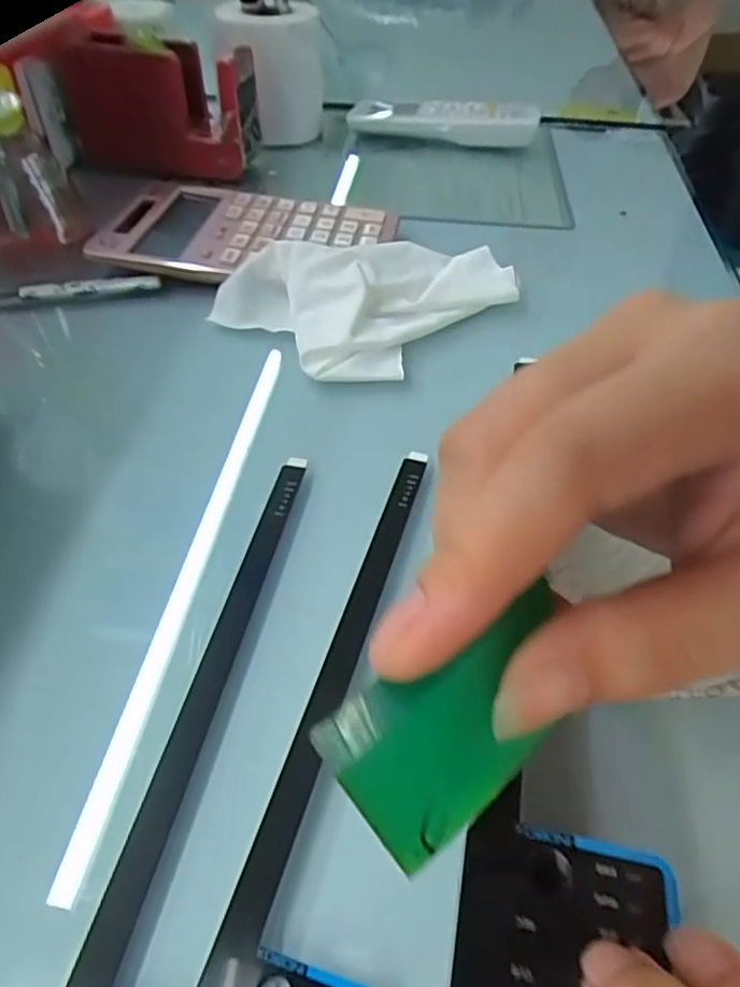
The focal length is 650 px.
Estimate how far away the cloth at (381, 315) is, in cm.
36.3
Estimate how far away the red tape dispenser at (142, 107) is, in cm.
49.6
